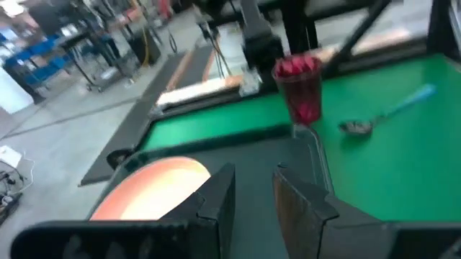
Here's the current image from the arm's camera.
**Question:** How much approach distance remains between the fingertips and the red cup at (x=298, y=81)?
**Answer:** 30.6 centimeters or so.

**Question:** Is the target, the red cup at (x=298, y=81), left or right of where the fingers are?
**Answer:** Hmm, right.

